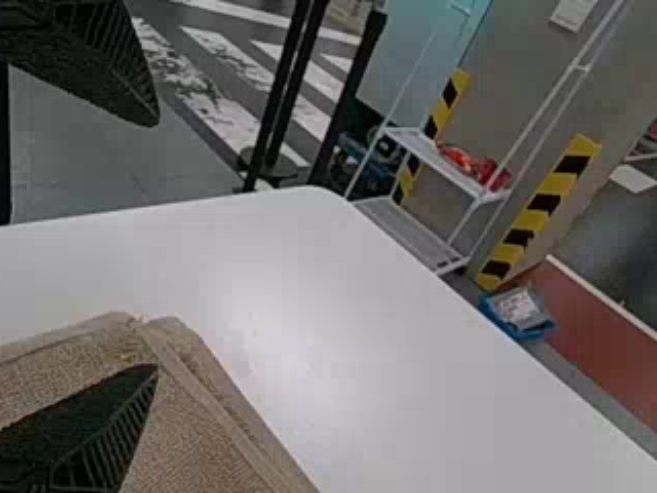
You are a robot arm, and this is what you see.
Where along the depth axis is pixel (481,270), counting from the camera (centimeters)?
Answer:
~209 cm
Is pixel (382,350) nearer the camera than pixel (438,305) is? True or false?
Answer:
true
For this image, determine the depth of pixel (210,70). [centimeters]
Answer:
~347 cm
